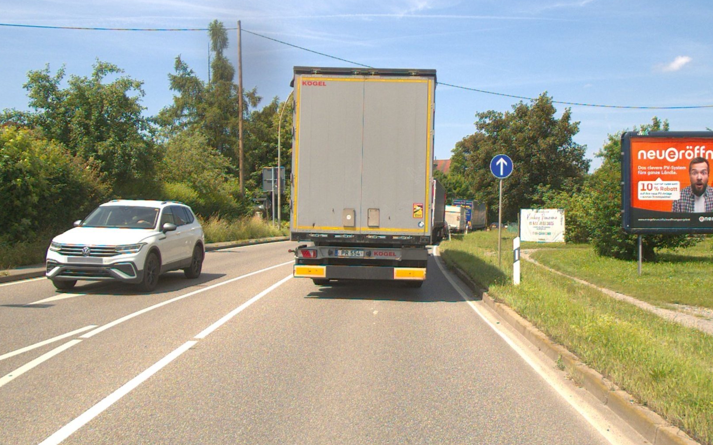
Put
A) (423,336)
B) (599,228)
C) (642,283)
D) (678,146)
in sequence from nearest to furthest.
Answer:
(423,336) < (642,283) < (678,146) < (599,228)

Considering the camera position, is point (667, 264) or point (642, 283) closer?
point (642, 283)

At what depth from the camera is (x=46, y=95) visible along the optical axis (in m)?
24.9

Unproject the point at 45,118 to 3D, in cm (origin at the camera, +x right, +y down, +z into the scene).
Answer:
(-1075, -345, 2490)

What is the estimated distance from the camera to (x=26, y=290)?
1358 cm

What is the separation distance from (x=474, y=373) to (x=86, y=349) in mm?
4192

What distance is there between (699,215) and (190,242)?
14426 mm

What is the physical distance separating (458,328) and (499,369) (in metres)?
2.57

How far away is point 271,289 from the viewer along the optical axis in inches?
559

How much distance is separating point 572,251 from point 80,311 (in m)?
24.3

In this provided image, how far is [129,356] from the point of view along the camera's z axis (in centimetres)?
768

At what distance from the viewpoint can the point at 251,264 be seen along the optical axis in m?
20.8

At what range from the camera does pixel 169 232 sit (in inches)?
576

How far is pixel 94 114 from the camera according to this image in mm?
24276

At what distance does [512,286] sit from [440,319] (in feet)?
10.6

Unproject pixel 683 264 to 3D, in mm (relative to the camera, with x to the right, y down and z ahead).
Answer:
(11201, 1389, 23958)

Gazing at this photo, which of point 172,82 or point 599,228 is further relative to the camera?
point 172,82

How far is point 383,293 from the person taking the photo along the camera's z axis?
1384cm

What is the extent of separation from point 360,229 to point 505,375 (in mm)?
6004

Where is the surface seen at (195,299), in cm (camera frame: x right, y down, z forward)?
(-281, 127, 1252)

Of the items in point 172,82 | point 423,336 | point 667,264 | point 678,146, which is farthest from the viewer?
point 172,82

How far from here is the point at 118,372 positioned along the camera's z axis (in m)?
6.85
